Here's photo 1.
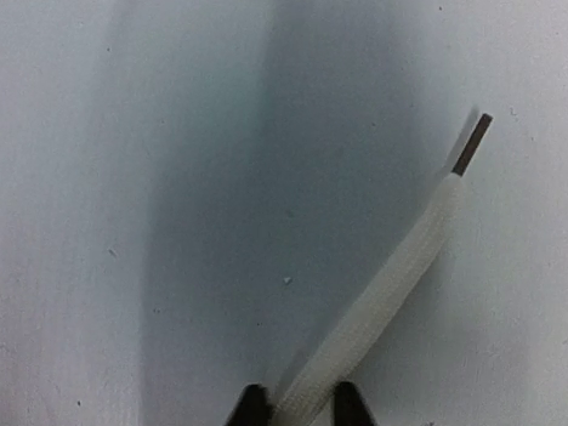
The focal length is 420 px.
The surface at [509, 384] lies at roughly 9.1 cm from the camera.
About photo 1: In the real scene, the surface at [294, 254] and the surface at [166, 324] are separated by 3.9 cm, point to point.
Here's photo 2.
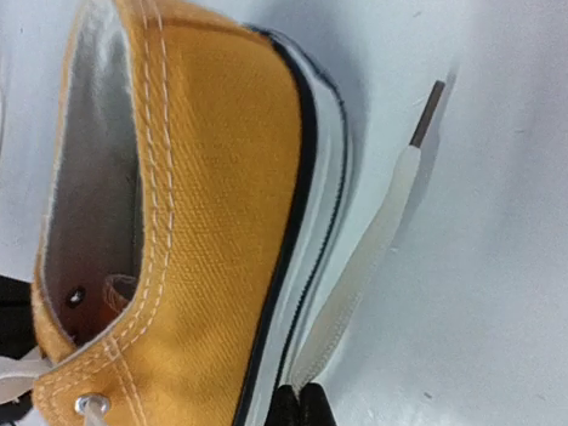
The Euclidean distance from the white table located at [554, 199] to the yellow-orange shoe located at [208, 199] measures 8.4 cm.
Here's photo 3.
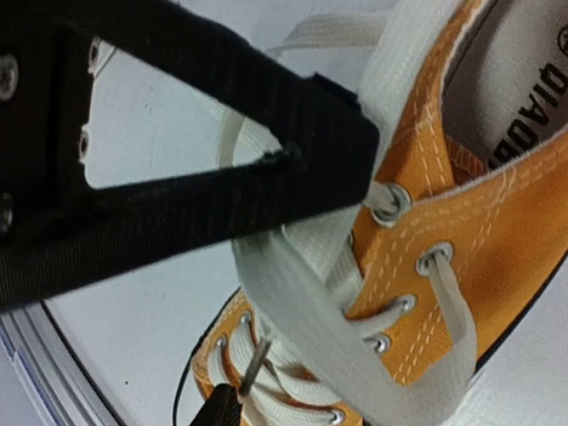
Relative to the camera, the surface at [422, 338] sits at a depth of 10.3 cm.
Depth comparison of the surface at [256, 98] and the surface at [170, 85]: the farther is the surface at [170, 85].
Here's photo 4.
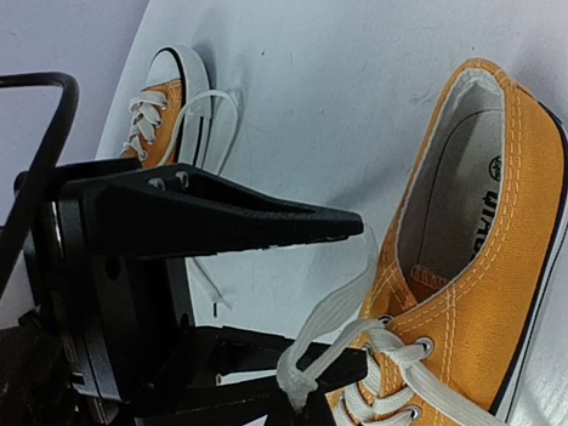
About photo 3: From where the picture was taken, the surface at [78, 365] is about 27.8 cm away.
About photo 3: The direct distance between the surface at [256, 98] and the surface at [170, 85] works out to 18.0 cm.
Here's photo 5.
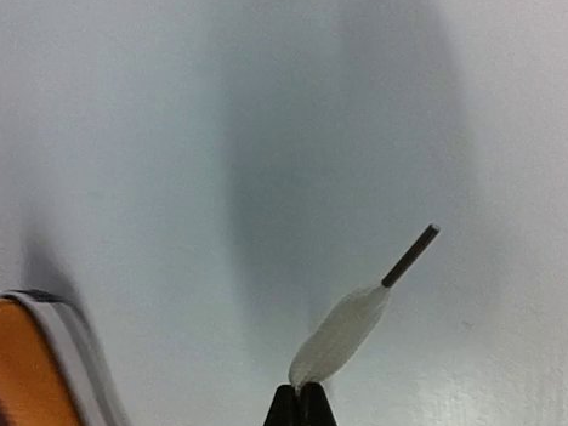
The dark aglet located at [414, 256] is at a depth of 13.8 cm.
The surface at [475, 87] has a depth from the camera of 12.9 cm.
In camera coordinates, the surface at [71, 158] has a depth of 18.4 cm.
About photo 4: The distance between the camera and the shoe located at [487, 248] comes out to 13.3 cm.
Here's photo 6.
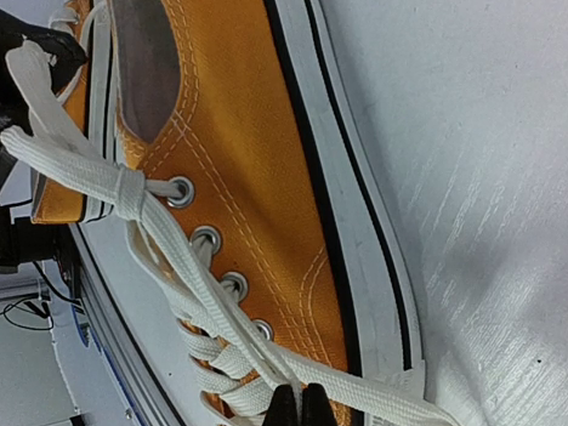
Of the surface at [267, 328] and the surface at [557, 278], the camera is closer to the surface at [557, 278].
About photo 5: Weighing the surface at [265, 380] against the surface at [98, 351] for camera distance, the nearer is the surface at [265, 380].
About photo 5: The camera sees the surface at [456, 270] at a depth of 13.4 cm.
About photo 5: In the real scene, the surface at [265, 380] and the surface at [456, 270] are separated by 8.5 cm, point to point.
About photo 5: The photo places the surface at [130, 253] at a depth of 17.4 cm.
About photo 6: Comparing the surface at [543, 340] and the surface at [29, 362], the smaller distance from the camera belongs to the surface at [543, 340].
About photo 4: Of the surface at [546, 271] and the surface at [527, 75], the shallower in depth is the surface at [546, 271].
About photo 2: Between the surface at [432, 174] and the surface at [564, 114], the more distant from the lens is the surface at [432, 174].
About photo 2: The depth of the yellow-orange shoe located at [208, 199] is 8.5 cm.
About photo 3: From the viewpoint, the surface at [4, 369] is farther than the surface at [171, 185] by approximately 28.2 cm.
